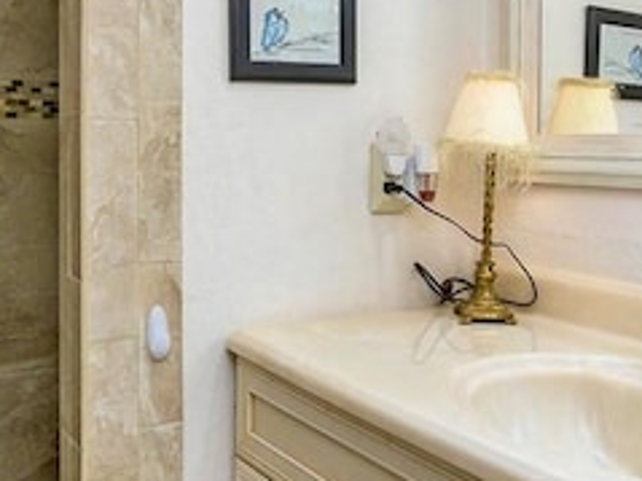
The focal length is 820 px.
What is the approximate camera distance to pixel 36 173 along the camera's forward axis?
226 cm

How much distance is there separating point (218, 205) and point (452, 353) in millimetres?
461

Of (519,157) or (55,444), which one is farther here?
(55,444)

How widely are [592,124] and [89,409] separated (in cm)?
98

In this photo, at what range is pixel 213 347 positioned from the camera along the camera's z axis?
142cm

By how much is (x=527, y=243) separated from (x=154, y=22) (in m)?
0.81

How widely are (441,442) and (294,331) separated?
0.51 metres

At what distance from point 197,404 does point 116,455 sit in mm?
148

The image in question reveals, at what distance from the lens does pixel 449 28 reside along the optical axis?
1599 millimetres

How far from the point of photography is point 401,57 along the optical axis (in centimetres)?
154

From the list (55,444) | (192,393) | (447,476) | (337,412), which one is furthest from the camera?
(55,444)

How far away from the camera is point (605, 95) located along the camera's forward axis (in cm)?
144

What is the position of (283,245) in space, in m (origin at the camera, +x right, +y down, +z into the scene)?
(-0.06, 0.00, 1.47)

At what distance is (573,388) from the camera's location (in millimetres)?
1233

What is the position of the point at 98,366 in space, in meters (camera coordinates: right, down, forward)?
(-0.34, 0.19, 1.32)

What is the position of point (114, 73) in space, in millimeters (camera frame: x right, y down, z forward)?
(-322, -265, 1275)

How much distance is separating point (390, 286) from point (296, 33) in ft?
1.69

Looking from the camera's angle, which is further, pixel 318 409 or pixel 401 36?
pixel 401 36

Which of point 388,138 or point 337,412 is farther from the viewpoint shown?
point 388,138

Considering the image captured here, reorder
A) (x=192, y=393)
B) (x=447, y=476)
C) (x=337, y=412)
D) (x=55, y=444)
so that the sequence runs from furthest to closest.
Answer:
(x=55, y=444), (x=192, y=393), (x=337, y=412), (x=447, y=476)

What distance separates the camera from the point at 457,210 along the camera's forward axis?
1650mm

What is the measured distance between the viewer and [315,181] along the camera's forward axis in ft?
4.88

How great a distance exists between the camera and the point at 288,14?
4.62 ft
